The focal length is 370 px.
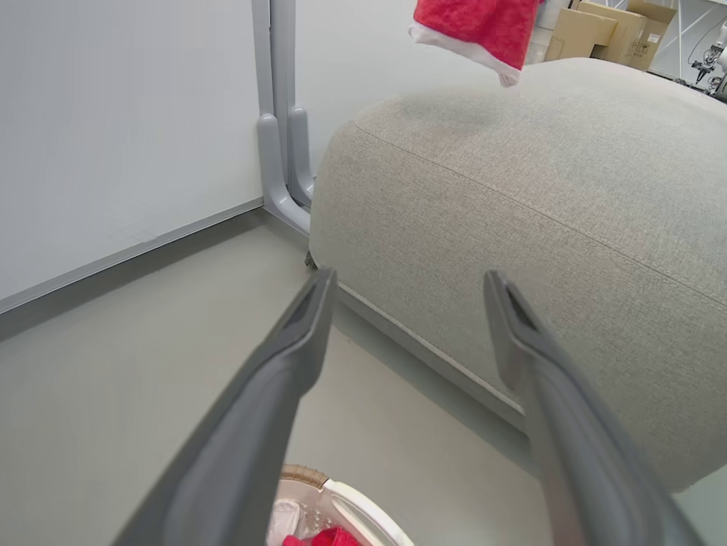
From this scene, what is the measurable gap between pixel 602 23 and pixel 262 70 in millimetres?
2337

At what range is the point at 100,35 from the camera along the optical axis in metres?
0.43

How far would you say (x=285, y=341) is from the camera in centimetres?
8.0

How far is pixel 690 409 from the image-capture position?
28.7 cm

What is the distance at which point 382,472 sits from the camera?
457 millimetres

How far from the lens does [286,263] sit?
712mm

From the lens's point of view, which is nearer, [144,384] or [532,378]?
[532,378]

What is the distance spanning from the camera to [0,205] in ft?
1.46

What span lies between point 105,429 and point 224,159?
1.378ft

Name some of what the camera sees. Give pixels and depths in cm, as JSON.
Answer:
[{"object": "red garment", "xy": [478, 26], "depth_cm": 38.1}, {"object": "grey post", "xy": [274, 151], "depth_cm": 68.1}, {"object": "seat", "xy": [580, 197], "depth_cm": 32.7}]

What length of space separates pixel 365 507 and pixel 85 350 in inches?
18.45

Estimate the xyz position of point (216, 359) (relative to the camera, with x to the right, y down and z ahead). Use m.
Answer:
(-0.209, 0.123, 0.551)

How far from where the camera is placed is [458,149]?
382mm

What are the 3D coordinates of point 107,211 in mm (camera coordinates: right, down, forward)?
(-358, -86, 540)

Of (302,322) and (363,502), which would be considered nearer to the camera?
(302,322)

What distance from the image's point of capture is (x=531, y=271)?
32.9 centimetres

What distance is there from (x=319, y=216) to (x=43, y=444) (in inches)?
16.45

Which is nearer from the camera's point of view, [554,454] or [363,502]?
[554,454]
